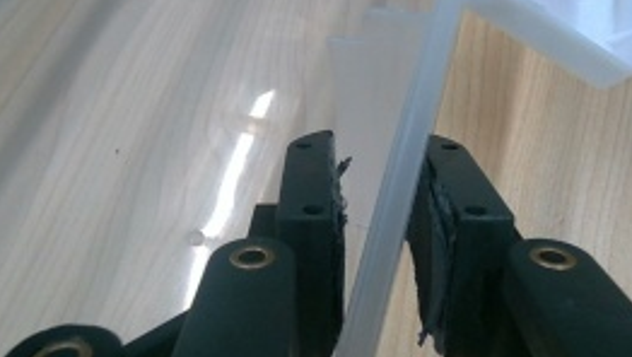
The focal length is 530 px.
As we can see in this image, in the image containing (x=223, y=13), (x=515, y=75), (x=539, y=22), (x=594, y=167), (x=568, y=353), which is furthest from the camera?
(x=223, y=13)

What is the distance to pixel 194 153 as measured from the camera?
7.98 inches

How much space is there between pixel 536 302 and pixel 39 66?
0.23 m

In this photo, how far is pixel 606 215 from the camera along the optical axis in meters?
0.17

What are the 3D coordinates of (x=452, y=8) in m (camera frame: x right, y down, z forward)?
(0.024, -0.030, 0.091)

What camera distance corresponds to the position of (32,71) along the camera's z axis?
232mm

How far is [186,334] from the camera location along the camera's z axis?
0.207 ft

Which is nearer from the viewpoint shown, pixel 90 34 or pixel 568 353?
pixel 568 353

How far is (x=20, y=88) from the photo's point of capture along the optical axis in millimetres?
228

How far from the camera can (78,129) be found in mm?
214

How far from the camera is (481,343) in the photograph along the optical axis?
0.274 feet

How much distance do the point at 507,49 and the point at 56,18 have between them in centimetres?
20.2

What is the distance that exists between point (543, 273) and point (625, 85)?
15.9 cm

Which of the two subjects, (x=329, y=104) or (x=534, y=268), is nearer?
(x=534, y=268)

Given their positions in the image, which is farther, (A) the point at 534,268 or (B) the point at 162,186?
(B) the point at 162,186

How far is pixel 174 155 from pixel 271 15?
0.08 metres

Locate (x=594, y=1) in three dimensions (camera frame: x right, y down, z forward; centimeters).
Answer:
(6.5, -4.1, 11.9)

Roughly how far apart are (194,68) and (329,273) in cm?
16.0

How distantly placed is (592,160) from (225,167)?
0.13 m

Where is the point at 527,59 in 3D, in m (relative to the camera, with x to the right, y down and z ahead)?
(0.084, -0.048, 0.206)

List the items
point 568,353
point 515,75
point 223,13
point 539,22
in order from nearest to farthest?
1. point 568,353
2. point 539,22
3. point 515,75
4. point 223,13

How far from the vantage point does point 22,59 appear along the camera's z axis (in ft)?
0.78

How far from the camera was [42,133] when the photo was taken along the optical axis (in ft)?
0.70
